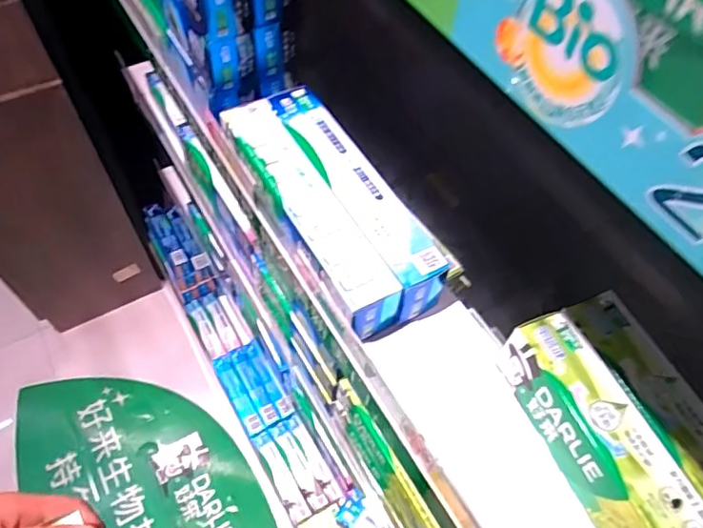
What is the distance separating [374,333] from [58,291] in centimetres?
129.5

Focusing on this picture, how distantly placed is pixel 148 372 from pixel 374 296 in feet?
4.317

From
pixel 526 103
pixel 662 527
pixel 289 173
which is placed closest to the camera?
pixel 526 103

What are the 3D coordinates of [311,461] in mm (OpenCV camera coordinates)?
(-78, 383, 1104)

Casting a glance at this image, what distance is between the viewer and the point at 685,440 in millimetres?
366

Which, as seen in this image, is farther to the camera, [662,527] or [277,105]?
[277,105]

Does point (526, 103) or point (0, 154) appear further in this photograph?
point (0, 154)

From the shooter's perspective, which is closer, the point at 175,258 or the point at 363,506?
the point at 363,506

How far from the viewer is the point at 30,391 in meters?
1.457

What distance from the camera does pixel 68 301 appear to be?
1503 mm

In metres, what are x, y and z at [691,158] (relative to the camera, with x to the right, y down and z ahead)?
(0.119, -0.037, 0.200)

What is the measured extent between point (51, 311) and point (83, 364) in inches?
6.54

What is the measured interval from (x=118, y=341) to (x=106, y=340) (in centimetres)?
3.2

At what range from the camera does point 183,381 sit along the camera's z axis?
1.569 metres

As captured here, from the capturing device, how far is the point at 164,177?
131.5cm

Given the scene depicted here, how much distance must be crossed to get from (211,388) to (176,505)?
0.340m

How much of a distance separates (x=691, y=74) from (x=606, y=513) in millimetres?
287

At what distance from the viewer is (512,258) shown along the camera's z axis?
924 millimetres

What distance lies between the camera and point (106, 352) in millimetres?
1551

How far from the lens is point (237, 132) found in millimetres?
500

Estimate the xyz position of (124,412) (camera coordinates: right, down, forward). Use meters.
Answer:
(-0.572, 0.373, 1.436)

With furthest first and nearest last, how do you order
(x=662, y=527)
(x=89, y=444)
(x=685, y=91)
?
(x=89, y=444)
(x=662, y=527)
(x=685, y=91)

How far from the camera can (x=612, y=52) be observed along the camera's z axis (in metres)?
0.210
